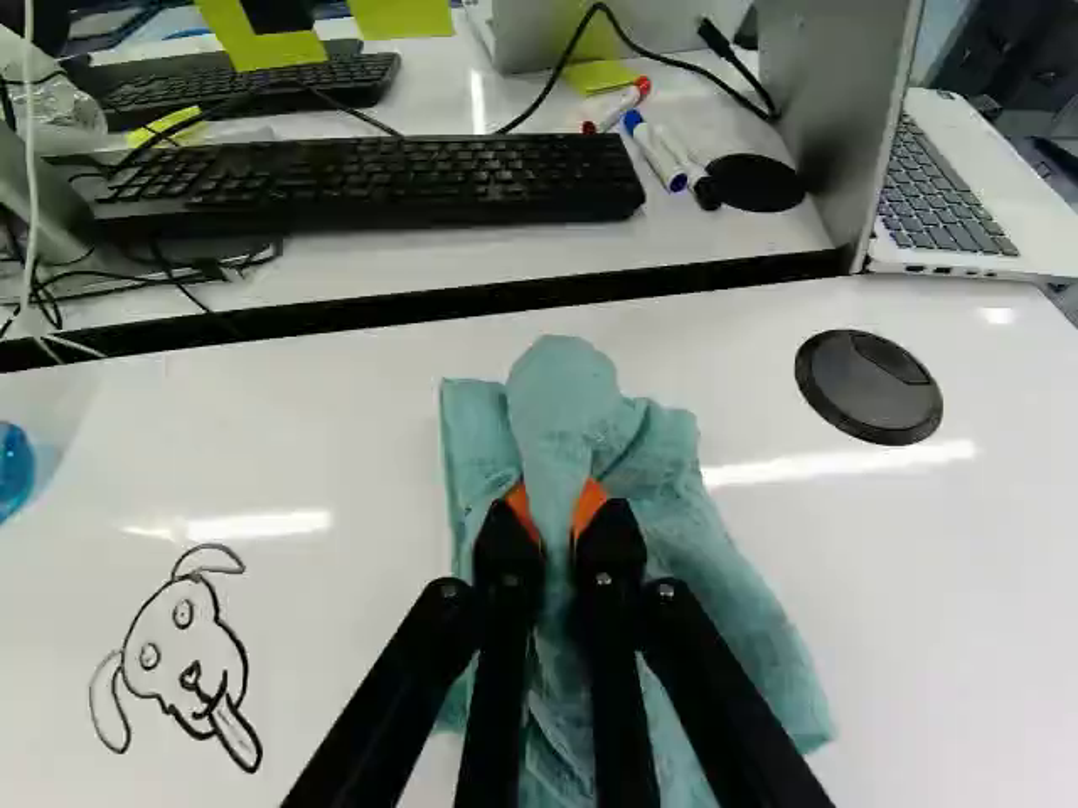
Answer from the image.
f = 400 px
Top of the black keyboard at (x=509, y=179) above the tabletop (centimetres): 3.8
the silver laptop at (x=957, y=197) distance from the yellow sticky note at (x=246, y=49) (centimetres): 57.8
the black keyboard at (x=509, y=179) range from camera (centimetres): 31.6
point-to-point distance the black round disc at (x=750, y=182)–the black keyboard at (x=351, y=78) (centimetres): 43.5
